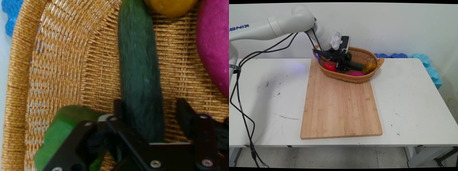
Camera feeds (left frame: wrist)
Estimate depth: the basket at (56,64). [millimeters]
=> 264
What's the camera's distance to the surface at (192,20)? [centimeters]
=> 22.5
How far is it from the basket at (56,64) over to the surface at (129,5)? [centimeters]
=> 11.4
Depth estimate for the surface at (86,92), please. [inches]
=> 10.5
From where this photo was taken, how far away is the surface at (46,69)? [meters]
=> 0.258
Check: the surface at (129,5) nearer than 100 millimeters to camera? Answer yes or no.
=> No.
